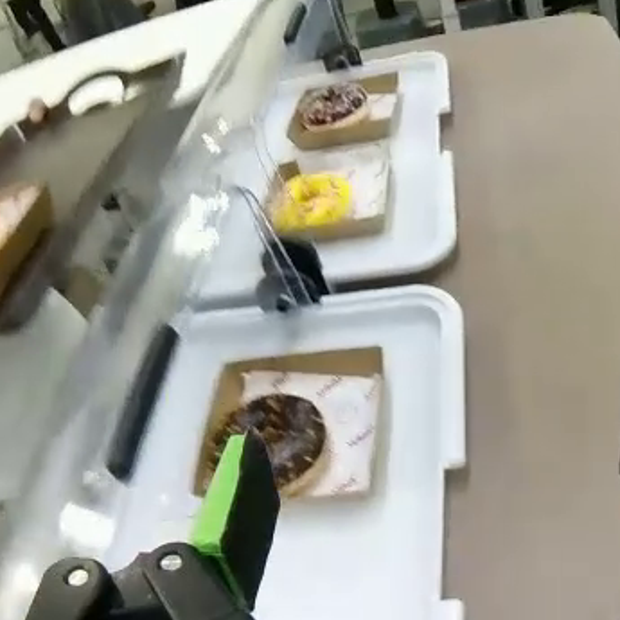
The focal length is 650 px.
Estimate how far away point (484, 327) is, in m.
0.550
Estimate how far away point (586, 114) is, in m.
0.760
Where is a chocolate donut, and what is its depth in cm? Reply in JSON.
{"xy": [290, 425], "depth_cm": 47.5}
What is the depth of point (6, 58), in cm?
433.2
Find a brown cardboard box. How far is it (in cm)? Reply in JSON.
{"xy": [374, 128], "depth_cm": 80.4}
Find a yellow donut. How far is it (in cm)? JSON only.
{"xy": [318, 200], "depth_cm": 69.4}
